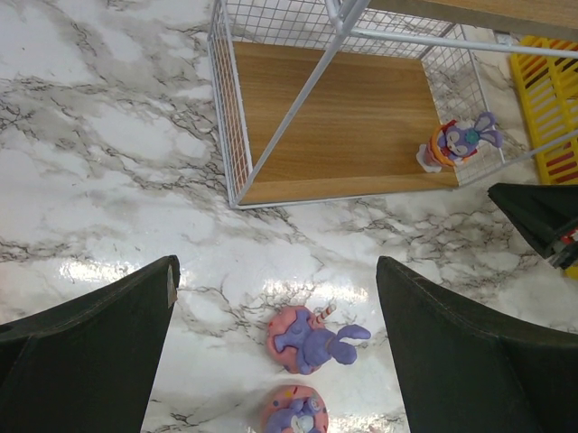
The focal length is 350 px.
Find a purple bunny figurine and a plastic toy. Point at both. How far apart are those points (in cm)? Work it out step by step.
Purple bunny figurine: at (461, 140), depth ≈ 38.1 cm
Plastic toy: at (295, 409), depth ≈ 29.9 cm
Gap in the image plane ≈ 30.7 cm
Depth gap = 38.1 − 29.9 = 8.2 cm
Distance = √(gap in the image plane² + depth gap²) = √(30.7² + 8.2²) = 31.8 cm
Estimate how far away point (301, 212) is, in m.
0.383
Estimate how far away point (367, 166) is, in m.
0.410
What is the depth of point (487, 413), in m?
0.066
